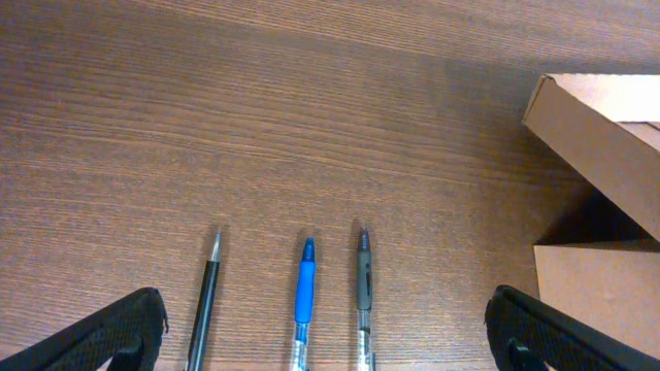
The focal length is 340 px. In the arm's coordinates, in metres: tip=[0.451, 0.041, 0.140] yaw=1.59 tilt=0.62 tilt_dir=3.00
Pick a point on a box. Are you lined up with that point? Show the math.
Box: pixel (593, 123)
Where the gripper would land if lowered straight down: (306, 266)
Gap right in the picture ≈ 0.174 m
Gap up in the picture ≈ 0.092 m
Picture right, in the arm's axes = (cos(yaw), sin(yaw)) = (cos(1.59), sin(1.59)) = (-0.019, 1.000)
Picture up, in the arm's axes = (-sin(yaw), cos(yaw)) = (-1.000, -0.019)
Move = gap right * picture right + gap up * picture up = 0.174 * (-0.019, 1.000) + 0.092 * (-1.000, -0.019) = (-0.095, 0.172) m
Goal = tip + move = (0.451, 0.041) + (-0.095, 0.172) = (0.356, 0.213) m
Distance to move = sqrt((-0.095)^2 + 0.172^2) = 0.196 m
Lined up (within 0.02 m)? 0.196 >= 0.02, so no
